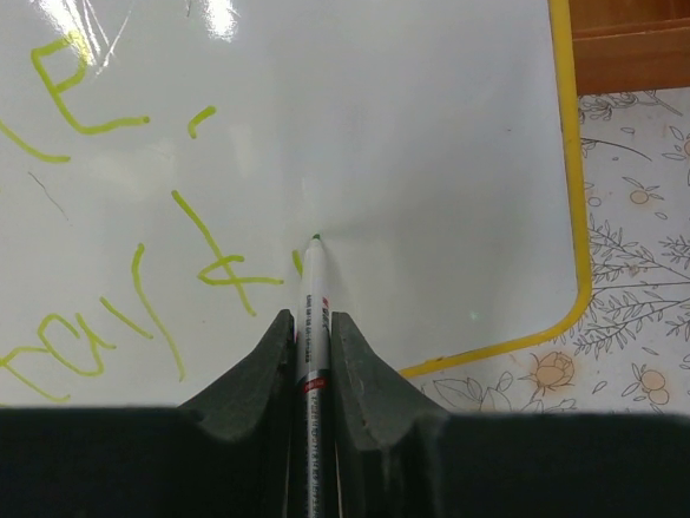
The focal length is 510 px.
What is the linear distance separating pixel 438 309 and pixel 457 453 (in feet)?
0.642

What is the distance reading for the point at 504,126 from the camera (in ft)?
0.612

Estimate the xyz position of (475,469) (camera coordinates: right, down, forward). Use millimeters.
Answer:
(8, 13, 32)

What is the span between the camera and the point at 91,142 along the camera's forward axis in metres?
0.178

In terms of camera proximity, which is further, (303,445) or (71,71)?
(71,71)

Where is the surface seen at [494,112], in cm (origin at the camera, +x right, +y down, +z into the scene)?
(5.3, -5.2, 18.3)

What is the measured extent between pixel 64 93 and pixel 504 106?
0.152 meters

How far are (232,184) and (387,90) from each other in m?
0.066

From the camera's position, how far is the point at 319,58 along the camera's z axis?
169mm

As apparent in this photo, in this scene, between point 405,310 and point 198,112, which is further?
point 405,310

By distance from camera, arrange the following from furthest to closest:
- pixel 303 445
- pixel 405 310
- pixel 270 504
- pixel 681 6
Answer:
1. pixel 681 6
2. pixel 405 310
3. pixel 303 445
4. pixel 270 504

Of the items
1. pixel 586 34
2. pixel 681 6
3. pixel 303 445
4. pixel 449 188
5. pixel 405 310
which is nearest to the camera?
pixel 303 445

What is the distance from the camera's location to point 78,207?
19.1cm

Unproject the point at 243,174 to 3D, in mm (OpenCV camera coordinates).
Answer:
(-38, -32, 188)

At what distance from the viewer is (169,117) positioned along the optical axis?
0.576 feet

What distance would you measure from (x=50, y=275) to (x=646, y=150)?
0.306 m

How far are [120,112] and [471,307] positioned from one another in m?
0.160

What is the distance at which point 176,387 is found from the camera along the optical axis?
0.241 metres

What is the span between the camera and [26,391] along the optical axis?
24.1 centimetres

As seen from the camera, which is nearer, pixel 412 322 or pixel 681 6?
pixel 412 322

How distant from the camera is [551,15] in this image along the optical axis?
167 millimetres

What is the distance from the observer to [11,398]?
24.2 cm

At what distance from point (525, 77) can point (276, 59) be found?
8.5 cm
